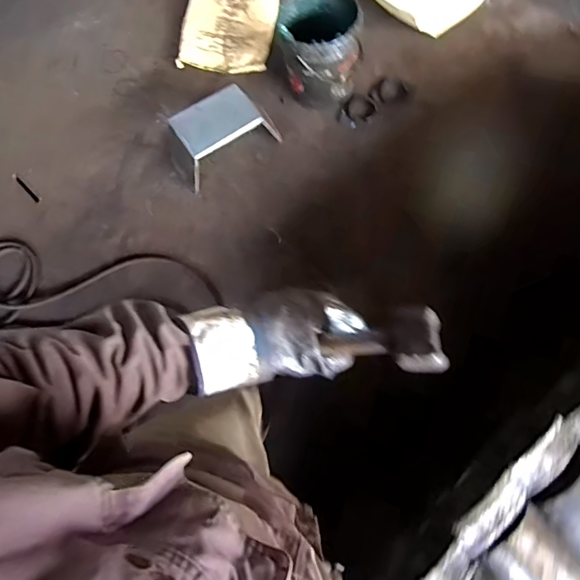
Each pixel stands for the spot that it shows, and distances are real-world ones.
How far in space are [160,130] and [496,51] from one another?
1.440 m

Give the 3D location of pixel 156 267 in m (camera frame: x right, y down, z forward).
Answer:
(-0.484, -0.104, 1.641)

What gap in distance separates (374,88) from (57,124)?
4.275 ft

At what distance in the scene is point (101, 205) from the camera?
1.688 m

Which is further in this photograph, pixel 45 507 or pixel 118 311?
pixel 118 311

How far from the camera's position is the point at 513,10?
176.7cm

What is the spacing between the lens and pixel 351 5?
1422 millimetres

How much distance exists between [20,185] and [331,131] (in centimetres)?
122.9

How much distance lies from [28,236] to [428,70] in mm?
1683

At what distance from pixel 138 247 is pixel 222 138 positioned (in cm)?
51.7

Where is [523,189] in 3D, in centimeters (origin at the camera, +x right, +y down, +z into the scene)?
(78.0, -34.7, 140.8)

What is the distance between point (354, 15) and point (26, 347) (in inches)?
60.67

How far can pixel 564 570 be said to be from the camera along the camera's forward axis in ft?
3.077

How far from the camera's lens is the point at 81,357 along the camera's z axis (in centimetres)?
41.4

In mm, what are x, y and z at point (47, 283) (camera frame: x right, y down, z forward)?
(-856, -48, 1618)

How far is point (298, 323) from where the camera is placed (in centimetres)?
51.0

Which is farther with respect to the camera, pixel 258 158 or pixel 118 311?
pixel 258 158

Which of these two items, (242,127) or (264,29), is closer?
(242,127)

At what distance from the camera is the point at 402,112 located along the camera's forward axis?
1.665m

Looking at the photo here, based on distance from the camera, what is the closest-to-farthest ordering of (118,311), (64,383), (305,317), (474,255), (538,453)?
(64,383) → (118,311) → (305,317) → (538,453) → (474,255)

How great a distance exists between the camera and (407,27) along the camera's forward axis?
5.635 ft

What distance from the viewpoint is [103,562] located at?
0.730 ft

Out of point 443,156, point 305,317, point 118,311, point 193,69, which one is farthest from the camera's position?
point 193,69
